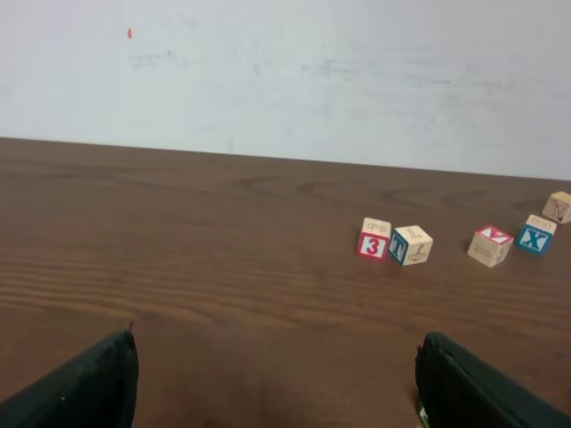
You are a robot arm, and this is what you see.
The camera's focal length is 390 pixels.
> Determine whether the block near <412, 241> is narrower than 2cm.
[1] Yes [2] No
2
> How far from the block near <412, 241> is the end whitish-topped wooden letter cube near <375, 231>?
[1] 6.5cm [2] 2.2cm [3] 3.7cm [4] 1.2cm
3
